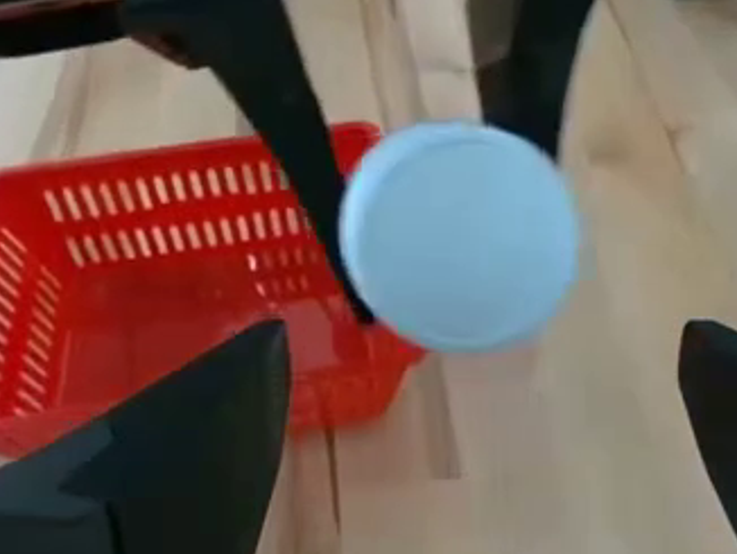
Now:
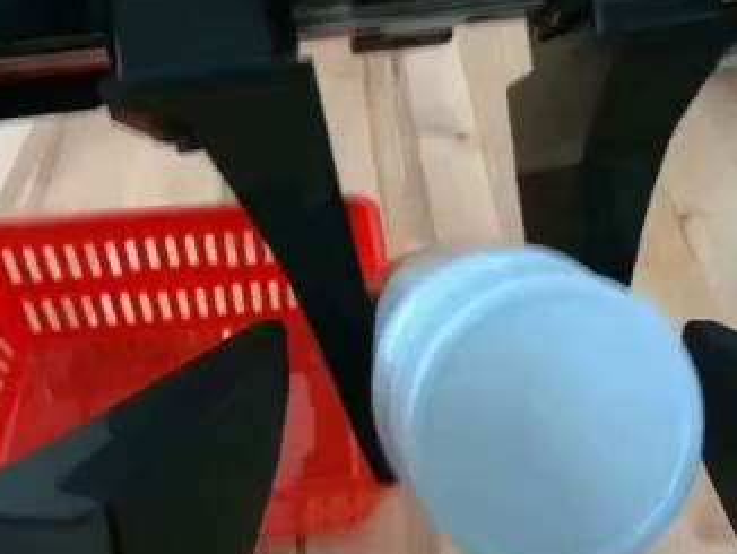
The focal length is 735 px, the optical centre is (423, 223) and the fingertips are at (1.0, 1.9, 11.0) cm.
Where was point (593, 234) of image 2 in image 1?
[522, 110]
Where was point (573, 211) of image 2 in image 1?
[506, 93]
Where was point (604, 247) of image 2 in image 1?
[531, 120]
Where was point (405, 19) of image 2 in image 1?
out of view
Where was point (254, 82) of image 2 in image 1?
out of view
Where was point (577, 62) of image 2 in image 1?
out of view
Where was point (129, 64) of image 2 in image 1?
out of view
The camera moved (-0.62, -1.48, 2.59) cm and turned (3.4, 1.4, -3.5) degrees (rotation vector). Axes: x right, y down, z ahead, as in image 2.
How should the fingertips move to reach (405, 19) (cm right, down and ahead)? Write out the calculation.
Match in image 1: out of view, so can't triangulate
Depth by eye: about 13.2 cm
Right of the camera = (x - centre x) * depth / focal length = (405 - 423) * 13.2 / 735 = -0.3 cm
Down from the camera = (y - centre y) * depth / focal length = (19 - 223) * 13.2 / 735 = -3.7 cm
From the fingertips = (right, down, depth) - fingertips = (-0.3, -3.7, 13.2) - (1.0, 1.9, 11.0) = (-1.3, -5.6, 2.2) cm
Between the fingers? no
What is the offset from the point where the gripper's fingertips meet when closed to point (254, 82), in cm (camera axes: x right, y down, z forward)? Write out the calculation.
Match in image 1: out of view, so can't triangulate
Depth by eye: about 10.2 cm
Right of the camera = (x - centre x) * depth / focal length = (254 - 423) * 10.2 / 735 = -2.3 cm
Down from the camera = (y - centre y) * depth / focal length = (82 - 223) * 10.2 / 735 = -2.0 cm
From the fingertips = (right, down, depth) - fingertips = (-2.3, -2.0, 10.2) - (1.0, 1.9, 11.0) = (-3.3, -3.9, -0.8) cm
Between the fingers? no
